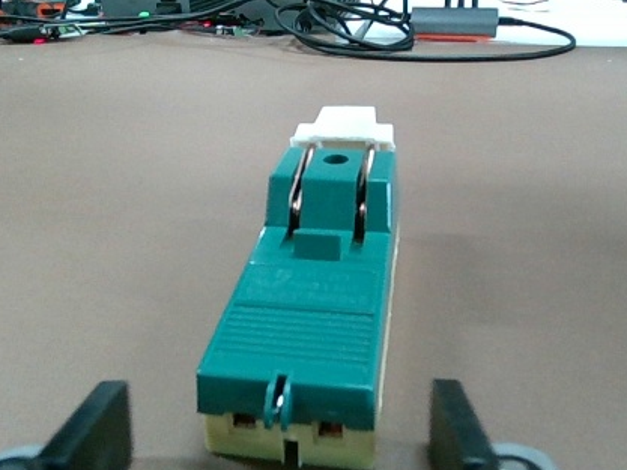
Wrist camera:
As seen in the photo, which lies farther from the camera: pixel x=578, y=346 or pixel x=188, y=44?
pixel x=188, y=44
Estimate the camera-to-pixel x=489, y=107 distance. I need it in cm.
The camera is 39.9 centimetres from pixel x=489, y=107.
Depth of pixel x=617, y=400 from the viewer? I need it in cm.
The camera is 16.4 centimetres from pixel x=617, y=400.
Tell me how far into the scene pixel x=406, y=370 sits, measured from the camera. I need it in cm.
Maybe 17.9 centimetres.
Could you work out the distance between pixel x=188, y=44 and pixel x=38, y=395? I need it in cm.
I'd say 50.1 centimetres.
